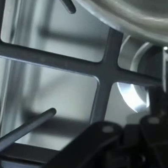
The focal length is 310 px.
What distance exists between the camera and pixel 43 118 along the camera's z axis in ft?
0.916

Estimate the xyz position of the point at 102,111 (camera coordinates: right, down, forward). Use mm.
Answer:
(17, 24, 275)

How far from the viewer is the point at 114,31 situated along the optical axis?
258 millimetres

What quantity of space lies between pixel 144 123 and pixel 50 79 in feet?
0.711

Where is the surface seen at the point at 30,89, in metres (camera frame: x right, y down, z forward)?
(-0.055, 0.005, 0.336)

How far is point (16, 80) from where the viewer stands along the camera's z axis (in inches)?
12.85

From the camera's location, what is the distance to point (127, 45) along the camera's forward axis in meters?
0.302

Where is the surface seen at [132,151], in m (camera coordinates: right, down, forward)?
(0.019, 0.026, 0.118)

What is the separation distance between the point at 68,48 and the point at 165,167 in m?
0.236

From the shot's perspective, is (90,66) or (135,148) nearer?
(135,148)

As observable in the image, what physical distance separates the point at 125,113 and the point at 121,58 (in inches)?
2.85

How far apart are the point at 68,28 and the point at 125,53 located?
0.199 ft

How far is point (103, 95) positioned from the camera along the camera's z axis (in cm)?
27.0

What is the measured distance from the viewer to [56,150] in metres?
0.335

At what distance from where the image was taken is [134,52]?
1.002ft

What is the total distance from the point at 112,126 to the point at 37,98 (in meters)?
0.226

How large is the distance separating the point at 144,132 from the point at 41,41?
0.219 m

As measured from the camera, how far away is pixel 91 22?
12.02 inches

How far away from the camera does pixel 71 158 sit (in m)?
0.104
